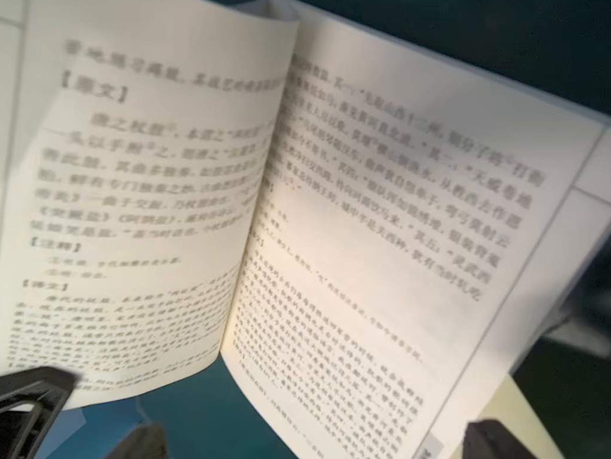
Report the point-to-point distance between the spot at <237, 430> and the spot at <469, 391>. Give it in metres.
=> About 0.216 m
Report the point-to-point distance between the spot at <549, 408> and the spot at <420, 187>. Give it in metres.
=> About 0.071 m
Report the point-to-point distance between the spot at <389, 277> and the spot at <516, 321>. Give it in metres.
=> About 0.039 m
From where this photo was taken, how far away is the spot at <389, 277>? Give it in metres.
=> About 0.136 m
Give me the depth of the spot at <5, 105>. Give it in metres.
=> About 0.084 m
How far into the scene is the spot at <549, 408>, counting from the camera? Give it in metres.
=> About 0.116 m
